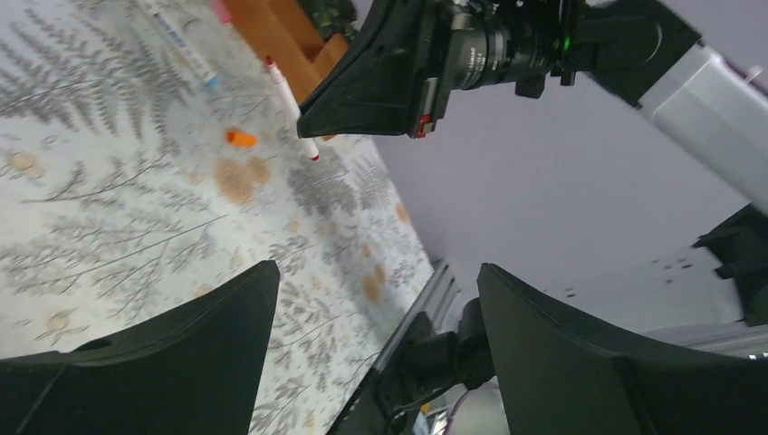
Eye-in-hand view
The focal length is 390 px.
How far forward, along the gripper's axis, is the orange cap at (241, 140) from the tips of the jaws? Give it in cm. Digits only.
22.1
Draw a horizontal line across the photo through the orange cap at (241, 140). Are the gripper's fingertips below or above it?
below
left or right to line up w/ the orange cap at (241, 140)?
left
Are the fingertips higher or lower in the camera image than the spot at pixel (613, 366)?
higher
